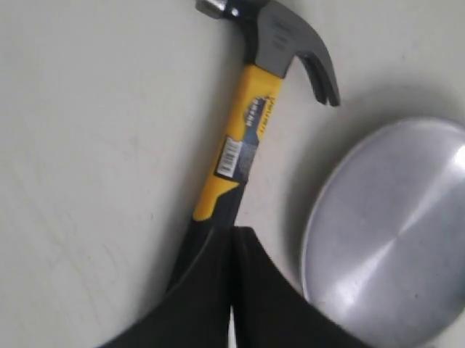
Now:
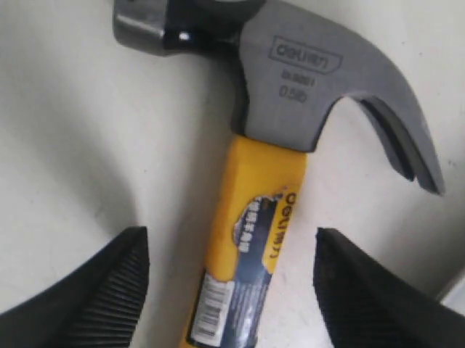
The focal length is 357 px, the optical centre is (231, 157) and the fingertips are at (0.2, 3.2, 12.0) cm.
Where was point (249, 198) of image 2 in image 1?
[253, 97]
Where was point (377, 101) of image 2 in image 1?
[312, 56]
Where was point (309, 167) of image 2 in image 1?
[281, 87]
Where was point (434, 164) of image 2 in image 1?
[334, 89]
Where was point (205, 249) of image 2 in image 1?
[227, 126]
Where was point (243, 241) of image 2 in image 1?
[249, 120]
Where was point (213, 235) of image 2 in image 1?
[232, 117]
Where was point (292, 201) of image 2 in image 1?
[273, 102]
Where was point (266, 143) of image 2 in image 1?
[263, 70]
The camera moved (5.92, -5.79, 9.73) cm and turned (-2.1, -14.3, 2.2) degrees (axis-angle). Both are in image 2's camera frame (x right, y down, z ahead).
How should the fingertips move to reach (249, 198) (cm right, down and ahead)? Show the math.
Match in image 1: (253, 97)
Lens distortion: small
Without the rotation = (253, 97) rotated by (2.1, 14.3, -2.2) degrees = (344, 78)
Disparity in y = 78 - 198 = -120 px
Pixels from centre = 78 - 157 = -79 px
Depth = (focal length × move down - pixels from centre × move ahead) / disparity = (357 × (-5.79) - (-79) × 9.73) / (-120) = (-2067.03 - (-768.67)) / (-120) = -1298.36 / (-120) = 10.8 cm
Right of the camera = (x - centre x) × depth / focal length = (249 - 231) × 10.8 / 357 = 0.5 cm
Down from the camera = (y - centre y) × depth / focal length = (198 - 157) × 10.8 / 357 = 1.2 cm
Offset = (right, down, depth) - fingertips = (0.5, 1.2, 10.8) - (0.2, 3.2, 12.0) = (0.3, -2.0, -1.2) cm
Between the fingers? no
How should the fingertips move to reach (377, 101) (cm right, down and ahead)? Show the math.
Match in image 1: (312, 56)
Lens distortion: small
Without the rotation = (312, 56) rotated by (2.1, 14.3, -2.2) degrees = (410, 26)
Disparity in y = 26 - 101 = -75 px
Pixels from centre = 26 - 157 = -131 px
Depth = (focal length × move down - pixels from centre × move ahead) / disparity = (357 × (-5.79) - (-131) × 9.73) / (-75) = (-2067.03 - (-1274.63)) / (-75) = -792.4 / (-75) = 10.6 cm
Right of the camera = (x - centre x) × depth / focal length = (377 - 231) × 10.6 / 357 = 4.3 cm
Down from the camera = (y - centre y) × depth / focal length = (101 - 157) × 10.6 / 357 = -1.7 cm
Offset = (right, down, depth) - fingertips = (4.3, -1.7, 10.6) - (0.2, 3.2, 12.0) = (4.1, -4.9, -1.4) cm
Between the fingers? no
